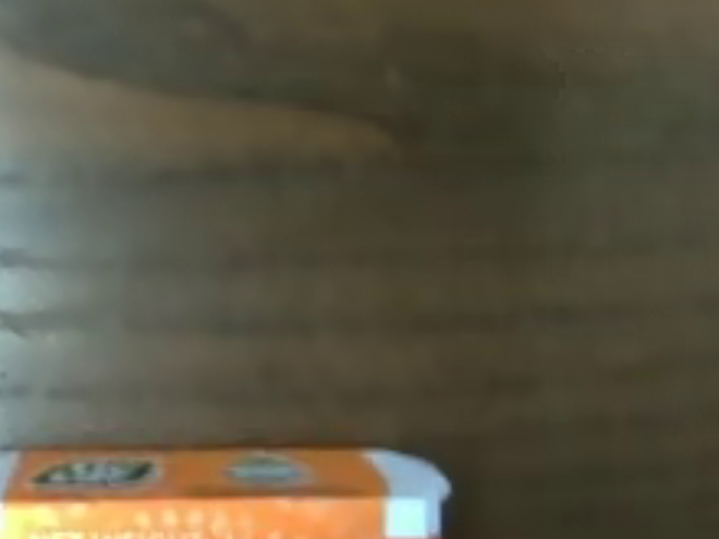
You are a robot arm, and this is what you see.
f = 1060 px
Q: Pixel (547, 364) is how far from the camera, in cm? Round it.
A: From the lens, pixel (547, 364) is about 10 centimeters away.
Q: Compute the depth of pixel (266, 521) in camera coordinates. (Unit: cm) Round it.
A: In this image, the depth of pixel (266, 521) is roughly 8 centimeters.
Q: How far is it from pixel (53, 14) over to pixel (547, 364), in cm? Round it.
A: The segment joining pixel (53, 14) and pixel (547, 364) has a length of 5 centimeters.
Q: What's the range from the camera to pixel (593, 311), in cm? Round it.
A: Measured from the camera, pixel (593, 311) is 10 centimeters away.
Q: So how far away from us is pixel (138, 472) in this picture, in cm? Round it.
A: Relative to the camera, pixel (138, 472) sits at a depth of 9 centimeters.
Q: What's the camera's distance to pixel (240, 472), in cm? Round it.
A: Along the camera's viewing axis, pixel (240, 472) is 9 centimeters out.
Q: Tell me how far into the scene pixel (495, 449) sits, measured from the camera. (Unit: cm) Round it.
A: Pixel (495, 449) has a depth from the camera of 10 centimeters.
